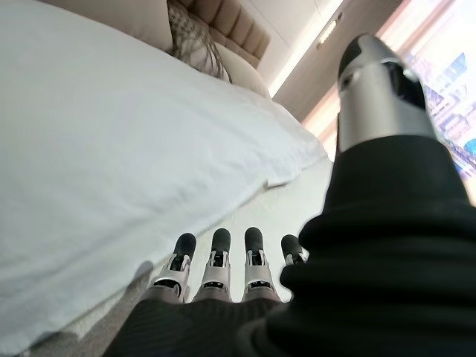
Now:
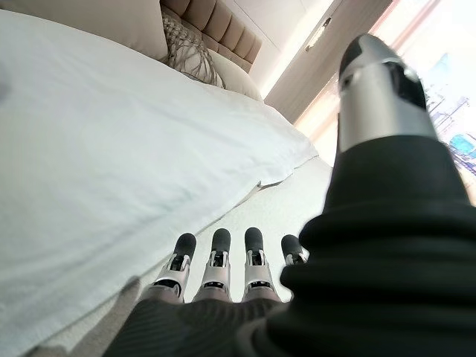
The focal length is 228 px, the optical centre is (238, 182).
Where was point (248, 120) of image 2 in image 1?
[255, 117]
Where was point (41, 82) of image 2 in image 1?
[29, 67]
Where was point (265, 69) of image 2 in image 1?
[273, 66]
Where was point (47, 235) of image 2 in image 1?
[25, 238]
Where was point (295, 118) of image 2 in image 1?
[304, 117]
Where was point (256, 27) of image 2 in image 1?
[265, 22]
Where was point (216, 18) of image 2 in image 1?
[224, 11]
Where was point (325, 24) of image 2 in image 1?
[337, 20]
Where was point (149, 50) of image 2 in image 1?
[154, 41]
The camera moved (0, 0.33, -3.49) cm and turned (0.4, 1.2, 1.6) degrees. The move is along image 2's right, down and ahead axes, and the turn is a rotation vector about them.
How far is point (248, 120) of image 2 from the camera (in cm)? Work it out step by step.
In image 1: (255, 117)
Lens distortion: small
With the camera's turn undone = (255, 117) rotated by (-0.4, -1.2, -1.6) degrees = (248, 118)
Parallax in y = 118 − 120 = -2 px, too small to triangulate
Depth by eye ≈ 76.7 cm
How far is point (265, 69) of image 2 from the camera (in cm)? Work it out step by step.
In image 1: (273, 66)
Lens distortion: small
With the camera's turn undone = (273, 66) rotated by (-0.4, -1.2, -1.6) degrees = (265, 67)
Parallax in y = 67 − 69 = -2 px, too small to triangulate
Depth by eye ≈ 222.8 cm
